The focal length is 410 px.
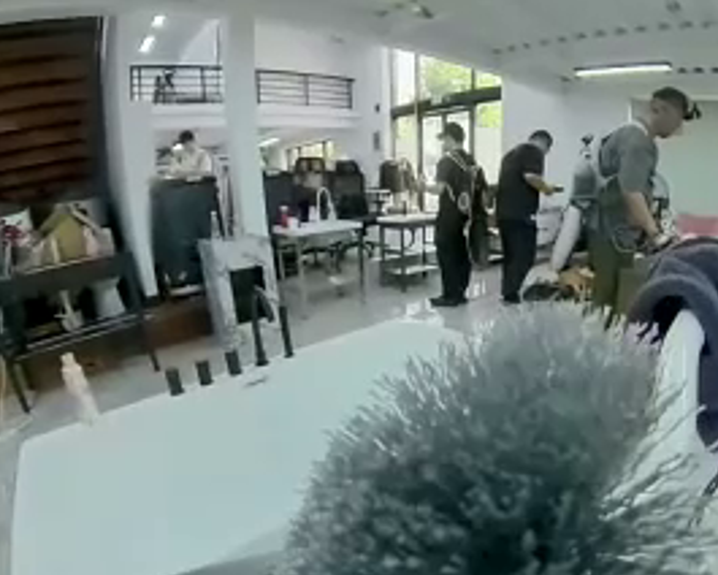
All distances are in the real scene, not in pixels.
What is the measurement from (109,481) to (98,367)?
8.950 ft

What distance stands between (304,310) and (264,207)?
40.05 inches

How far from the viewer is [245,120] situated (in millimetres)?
3490

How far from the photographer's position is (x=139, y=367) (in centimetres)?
309.2

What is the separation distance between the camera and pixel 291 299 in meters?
4.194

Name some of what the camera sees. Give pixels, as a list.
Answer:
- bristles (470, 522)

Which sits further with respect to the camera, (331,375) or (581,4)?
(581,4)

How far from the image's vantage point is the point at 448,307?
389.1cm

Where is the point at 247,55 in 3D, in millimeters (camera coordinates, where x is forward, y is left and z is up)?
(3386, 994, 2006)

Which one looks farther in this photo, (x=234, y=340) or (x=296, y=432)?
(x=234, y=340)

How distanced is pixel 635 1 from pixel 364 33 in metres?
2.760

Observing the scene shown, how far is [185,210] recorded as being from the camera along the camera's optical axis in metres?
3.587

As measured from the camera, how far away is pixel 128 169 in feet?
11.049

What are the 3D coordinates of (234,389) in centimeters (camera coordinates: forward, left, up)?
(127.6, 40.3, -31.7)

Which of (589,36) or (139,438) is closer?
(139,438)

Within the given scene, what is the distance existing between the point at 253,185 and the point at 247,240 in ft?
1.977

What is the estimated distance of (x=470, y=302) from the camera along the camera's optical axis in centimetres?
395.7

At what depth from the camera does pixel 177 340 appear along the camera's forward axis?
139.05 inches
